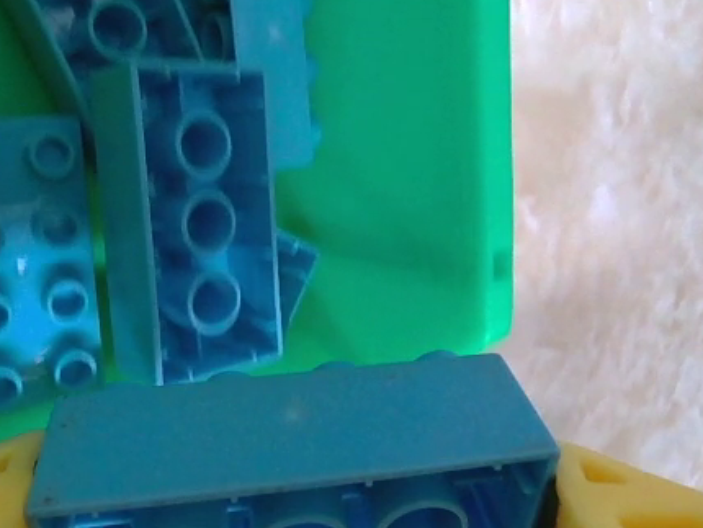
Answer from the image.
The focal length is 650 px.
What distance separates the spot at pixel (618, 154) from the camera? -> roughly 0.300m
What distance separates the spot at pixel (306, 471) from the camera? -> roughly 0.075m
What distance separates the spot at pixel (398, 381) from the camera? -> roughly 0.090m
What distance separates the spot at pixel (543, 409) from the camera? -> roughly 0.296m
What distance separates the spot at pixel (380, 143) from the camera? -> roughly 0.151m
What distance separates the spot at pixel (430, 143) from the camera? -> roughly 0.140m
